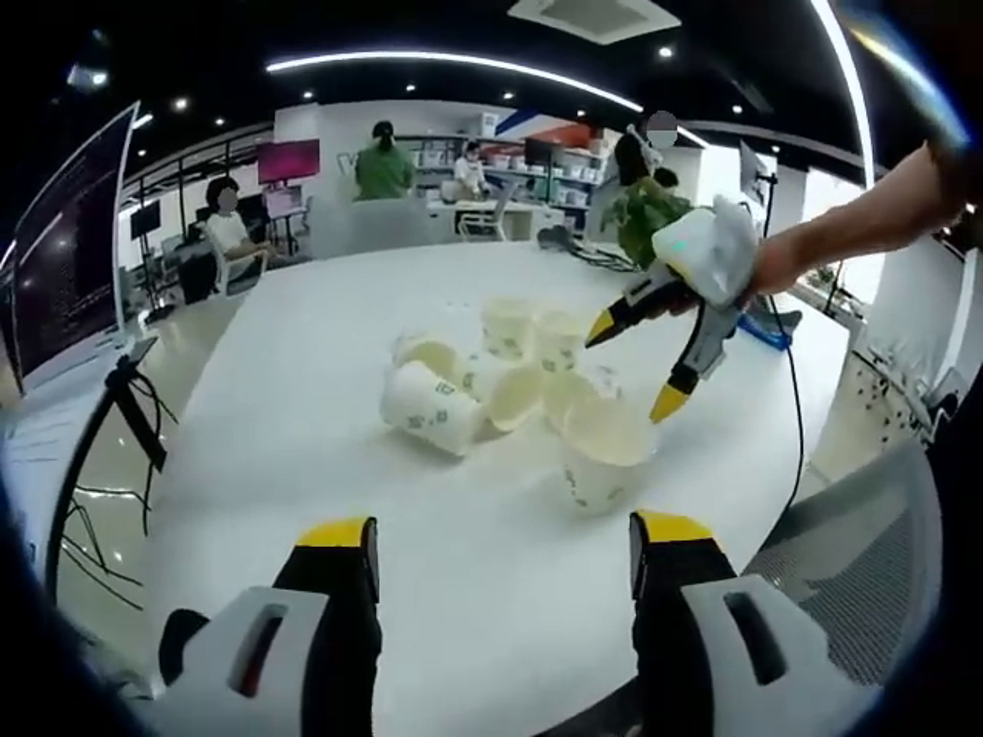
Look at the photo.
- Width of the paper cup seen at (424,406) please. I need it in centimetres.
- 5.6 cm
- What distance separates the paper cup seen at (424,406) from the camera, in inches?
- 11.0 in
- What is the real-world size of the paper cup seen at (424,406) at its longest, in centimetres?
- 9.5 cm
